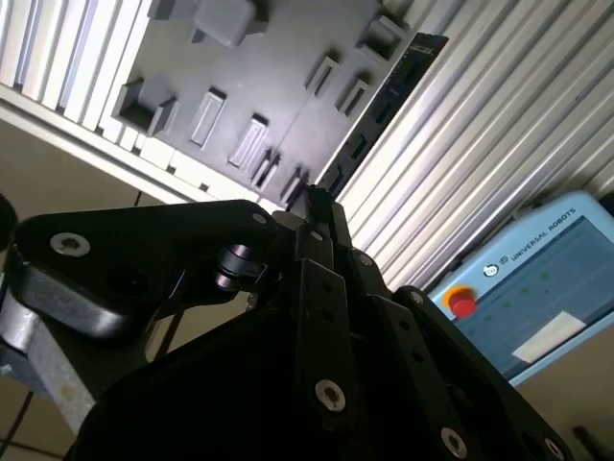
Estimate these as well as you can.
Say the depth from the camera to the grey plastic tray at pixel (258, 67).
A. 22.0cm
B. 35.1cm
B

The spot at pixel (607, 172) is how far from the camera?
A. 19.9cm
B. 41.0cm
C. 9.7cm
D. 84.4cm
B

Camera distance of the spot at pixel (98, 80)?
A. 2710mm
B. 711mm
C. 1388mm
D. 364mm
D

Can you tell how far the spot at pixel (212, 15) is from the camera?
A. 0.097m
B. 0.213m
B

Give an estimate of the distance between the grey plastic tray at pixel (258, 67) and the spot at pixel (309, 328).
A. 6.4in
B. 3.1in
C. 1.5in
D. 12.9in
D

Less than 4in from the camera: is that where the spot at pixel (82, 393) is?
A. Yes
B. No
A

